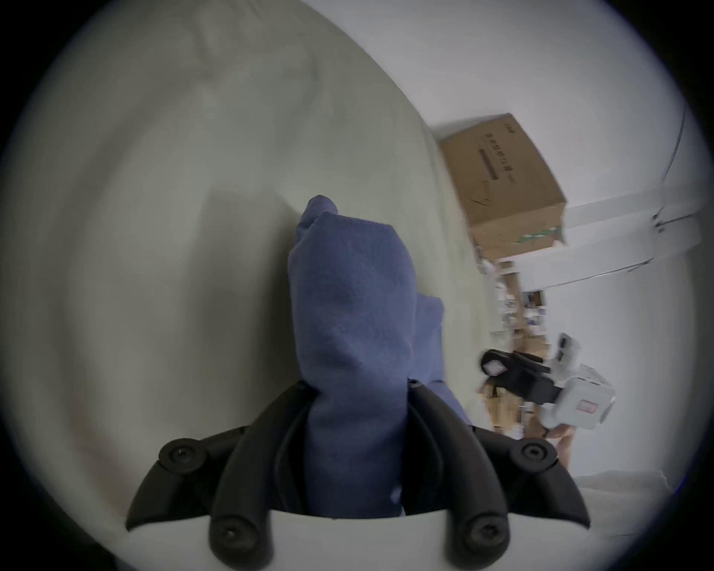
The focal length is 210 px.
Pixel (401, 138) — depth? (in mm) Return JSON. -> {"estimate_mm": 348}
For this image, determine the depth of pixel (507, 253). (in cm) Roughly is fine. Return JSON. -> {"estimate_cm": 103}
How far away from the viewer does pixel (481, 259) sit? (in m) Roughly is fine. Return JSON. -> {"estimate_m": 1.05}
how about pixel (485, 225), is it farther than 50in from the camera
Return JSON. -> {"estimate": false}
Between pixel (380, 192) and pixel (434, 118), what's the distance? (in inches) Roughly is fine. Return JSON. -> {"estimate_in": 41}
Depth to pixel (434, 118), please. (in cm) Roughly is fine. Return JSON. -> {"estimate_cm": 81}
